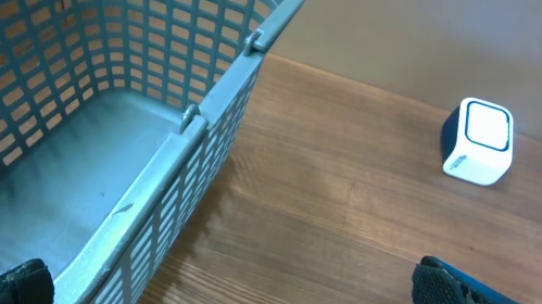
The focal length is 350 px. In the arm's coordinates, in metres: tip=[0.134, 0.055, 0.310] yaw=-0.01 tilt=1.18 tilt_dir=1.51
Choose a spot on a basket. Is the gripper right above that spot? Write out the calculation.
Basket: at (41, 171)
Going straight down, the gripper lands: below the picture
Offset right in the picture ≈ -0.215 m
Offset up in the picture ≈ 0.249 m
Picture right, in the arm's axes = (cos(yaw), sin(yaw)) = (cos(-0.01), sin(-0.01)) = (1.000, -0.010)
Picture up, in the arm's axes = (-sin(yaw), cos(yaw)) = (0.010, 1.000)
Move = offset right × picture right + offset up × picture up = -0.215 × (1.000, -0.010) + 0.249 × (0.010, 1.000) = (-0.213, 0.251) m
Goal = tip + move = (0.134, 0.055) + (-0.213, 0.251) = (-0.079, 0.306) m
Distance to move = √((-0.213)² + 0.251²) = 0.329 m
Lined up (within 0.02 m)? 0.329 ≥ 0.02, so no
